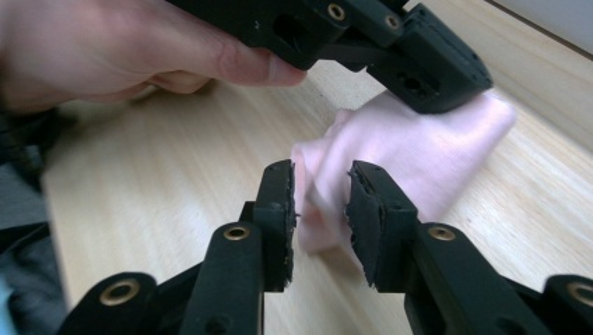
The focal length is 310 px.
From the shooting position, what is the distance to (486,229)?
120 mm

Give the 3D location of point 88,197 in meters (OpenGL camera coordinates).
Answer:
(-0.108, -0.016, -0.157)

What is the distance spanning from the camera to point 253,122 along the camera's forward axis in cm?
16.0

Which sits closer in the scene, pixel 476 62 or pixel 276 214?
pixel 276 214

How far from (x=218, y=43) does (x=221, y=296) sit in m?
0.075

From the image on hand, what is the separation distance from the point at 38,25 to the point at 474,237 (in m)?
0.175

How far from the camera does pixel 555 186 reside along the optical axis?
122mm

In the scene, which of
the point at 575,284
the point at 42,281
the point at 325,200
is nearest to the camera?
the point at 575,284

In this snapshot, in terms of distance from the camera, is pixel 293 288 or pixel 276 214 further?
pixel 293 288

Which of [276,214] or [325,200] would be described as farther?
[325,200]

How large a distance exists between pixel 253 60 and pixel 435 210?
0.250ft

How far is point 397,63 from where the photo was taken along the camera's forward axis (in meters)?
0.101

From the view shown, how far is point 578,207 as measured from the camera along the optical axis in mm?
117

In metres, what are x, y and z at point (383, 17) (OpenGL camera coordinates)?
(0.026, 0.044, -0.088)

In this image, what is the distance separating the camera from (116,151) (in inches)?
6.55

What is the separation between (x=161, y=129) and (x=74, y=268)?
7.9 cm

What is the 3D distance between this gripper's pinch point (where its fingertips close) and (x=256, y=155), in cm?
4.9

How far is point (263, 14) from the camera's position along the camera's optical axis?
8.0 centimetres

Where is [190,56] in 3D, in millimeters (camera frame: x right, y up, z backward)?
(-34, 36, -98)

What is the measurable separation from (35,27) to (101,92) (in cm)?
2.9

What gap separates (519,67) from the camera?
0.483 ft

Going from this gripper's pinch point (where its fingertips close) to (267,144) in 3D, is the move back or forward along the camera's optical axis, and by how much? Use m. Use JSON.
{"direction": "forward", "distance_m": 0.040}

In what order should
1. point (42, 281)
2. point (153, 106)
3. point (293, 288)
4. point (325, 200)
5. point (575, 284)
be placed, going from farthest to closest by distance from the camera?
point (42, 281), point (153, 106), point (293, 288), point (325, 200), point (575, 284)

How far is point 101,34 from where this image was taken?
0.316 feet

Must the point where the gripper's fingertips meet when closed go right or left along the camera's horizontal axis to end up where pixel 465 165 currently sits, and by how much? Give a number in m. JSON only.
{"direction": "right", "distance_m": 0.052}

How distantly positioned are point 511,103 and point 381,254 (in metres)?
0.119

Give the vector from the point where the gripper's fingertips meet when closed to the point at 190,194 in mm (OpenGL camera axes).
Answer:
(-60, -7, -35)
